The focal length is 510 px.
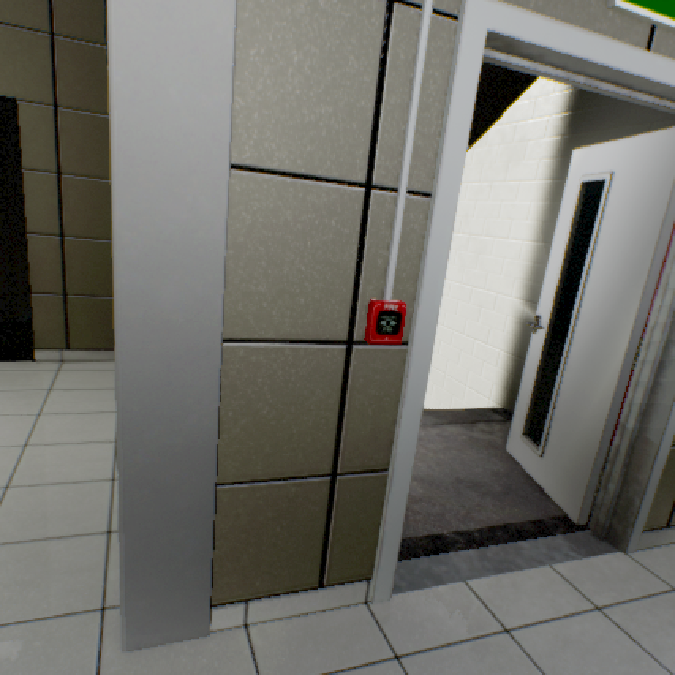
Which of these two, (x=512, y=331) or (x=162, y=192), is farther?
(x=512, y=331)

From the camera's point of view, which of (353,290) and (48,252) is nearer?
(353,290)

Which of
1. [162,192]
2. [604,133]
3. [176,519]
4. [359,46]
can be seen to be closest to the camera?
[162,192]

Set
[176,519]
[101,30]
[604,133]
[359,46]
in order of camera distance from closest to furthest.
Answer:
[359,46] < [176,519] < [604,133] < [101,30]

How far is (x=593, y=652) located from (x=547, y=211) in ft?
11.1

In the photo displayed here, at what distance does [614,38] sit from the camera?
70.8 inches

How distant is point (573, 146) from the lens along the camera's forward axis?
408cm

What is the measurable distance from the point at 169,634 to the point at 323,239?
1.47 m

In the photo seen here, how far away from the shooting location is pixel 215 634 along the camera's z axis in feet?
5.86

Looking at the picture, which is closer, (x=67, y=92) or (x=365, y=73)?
(x=365, y=73)

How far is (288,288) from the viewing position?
160 centimetres

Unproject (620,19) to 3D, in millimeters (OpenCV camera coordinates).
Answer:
(954, -1060, 1788)

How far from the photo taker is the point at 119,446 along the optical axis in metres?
1.51

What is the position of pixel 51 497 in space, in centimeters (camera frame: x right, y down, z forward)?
(-146, 82, 253)

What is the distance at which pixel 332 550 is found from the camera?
1916 mm

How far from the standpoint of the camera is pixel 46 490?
258 cm

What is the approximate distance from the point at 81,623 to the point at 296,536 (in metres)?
0.84

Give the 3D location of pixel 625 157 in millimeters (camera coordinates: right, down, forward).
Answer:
(1528, -944, 2757)

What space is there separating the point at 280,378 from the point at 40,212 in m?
3.71

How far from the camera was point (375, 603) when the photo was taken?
6.65ft

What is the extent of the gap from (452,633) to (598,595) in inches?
31.6

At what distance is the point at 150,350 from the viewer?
1.47 m

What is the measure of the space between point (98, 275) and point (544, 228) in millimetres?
3897
